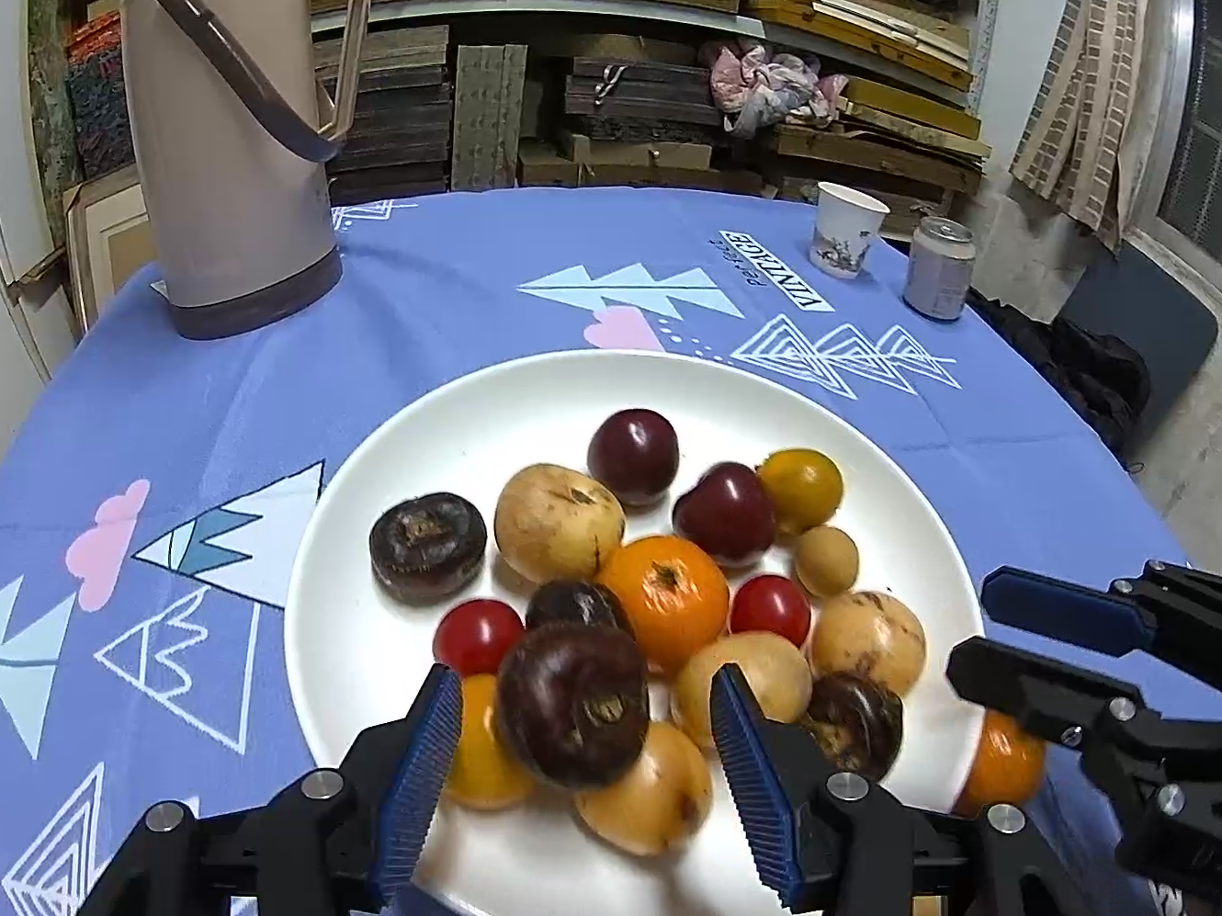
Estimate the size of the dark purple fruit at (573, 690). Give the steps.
Real size: about 4.0 cm
Opposite edges: (560, 788), (584, 621)
Size in pixels = sqrt((584 - 560)^2 + (788 - 621)^2) = 169 px
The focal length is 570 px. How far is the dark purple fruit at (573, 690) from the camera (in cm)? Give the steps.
Distance from the camera = focal length * real size / size in pixels = 570 * 4.0 / 169 = 13.5 cm
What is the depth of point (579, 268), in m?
0.418
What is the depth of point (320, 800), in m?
0.071
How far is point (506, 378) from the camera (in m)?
0.255
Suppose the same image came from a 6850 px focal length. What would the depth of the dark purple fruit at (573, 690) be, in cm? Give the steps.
Distance from the camera = focal length * real size / size in pixels = 6850 * 4.0 / 169 = 162.1 cm
